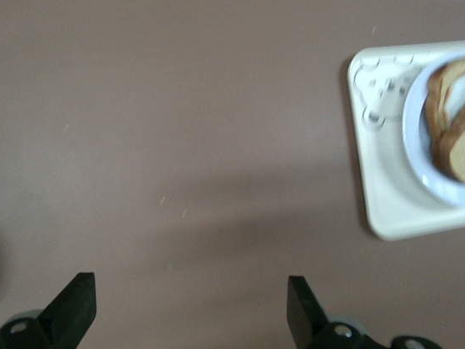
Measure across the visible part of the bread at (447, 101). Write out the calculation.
Real span ≈ 4.8 cm
Edge pixels: (428, 88), (460, 109)
Span in the image = sqrt((460 - 428)^2 + (109 - 88)^2) = 38 px
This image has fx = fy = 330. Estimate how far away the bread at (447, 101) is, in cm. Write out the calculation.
Depth = focal length * real span / span in the image = 330 * 4.8 / 38 = 41.7 cm
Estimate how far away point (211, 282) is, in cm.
42.4
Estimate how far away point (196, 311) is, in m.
0.420
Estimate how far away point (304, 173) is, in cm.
45.1
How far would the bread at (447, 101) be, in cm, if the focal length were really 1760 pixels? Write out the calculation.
Depth = focal length * real span / span in the image = 1760 * 4.8 / 38 = 222.3 cm
